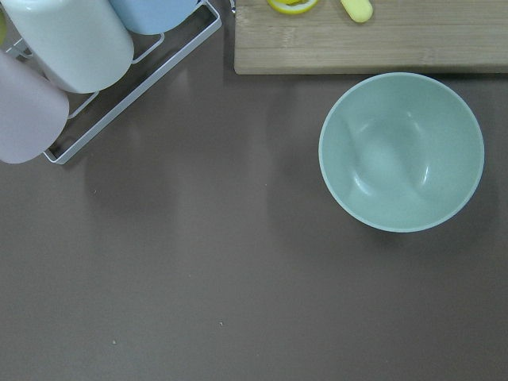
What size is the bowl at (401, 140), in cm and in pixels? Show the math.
Actual size ≈ 13.6 cm
Edges: (319, 152), (483, 152)
Size in the image = 483 - 319 = 164 px
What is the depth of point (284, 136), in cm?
37.4
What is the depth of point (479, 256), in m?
0.35
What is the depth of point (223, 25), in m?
0.39
